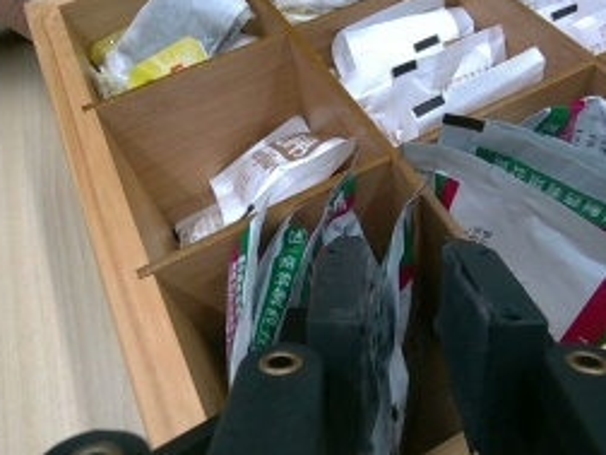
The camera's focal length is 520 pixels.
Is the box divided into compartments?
Yes, the box is divided into several compartments.
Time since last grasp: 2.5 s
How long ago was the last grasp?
2.5 seconds ago.
How far back from the lens is the spot located at (155,58), in cm? Just the number.
20.1
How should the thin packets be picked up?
Gently, by the top edge.
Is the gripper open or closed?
It is open.
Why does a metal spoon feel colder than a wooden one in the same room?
Metal conducts heat away from your hand faster than wood does.
